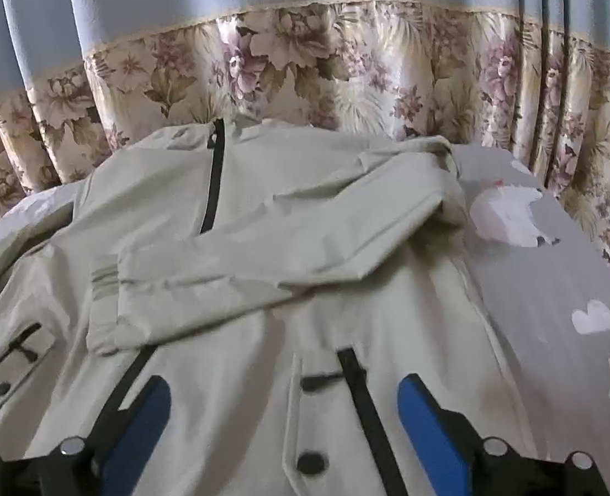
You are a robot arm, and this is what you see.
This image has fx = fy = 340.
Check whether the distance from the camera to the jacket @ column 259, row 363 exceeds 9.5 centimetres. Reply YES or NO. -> YES
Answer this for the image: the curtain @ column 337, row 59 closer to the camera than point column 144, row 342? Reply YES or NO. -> NO
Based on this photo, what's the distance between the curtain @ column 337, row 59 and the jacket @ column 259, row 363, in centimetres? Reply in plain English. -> Measured in 3D, the distance from the curtain @ column 337, row 59 to the jacket @ column 259, row 363 is 54.6 centimetres.
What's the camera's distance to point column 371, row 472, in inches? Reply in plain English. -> From where the picture was taken, point column 371, row 472 is about 5.8 inches away.
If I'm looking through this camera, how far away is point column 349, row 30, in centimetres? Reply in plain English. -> Looking through the camera, point column 349, row 30 is about 49.6 centimetres away.
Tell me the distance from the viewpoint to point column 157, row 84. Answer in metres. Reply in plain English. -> Seen from the camera, point column 157, row 84 lies at a depth of 0.537 metres.
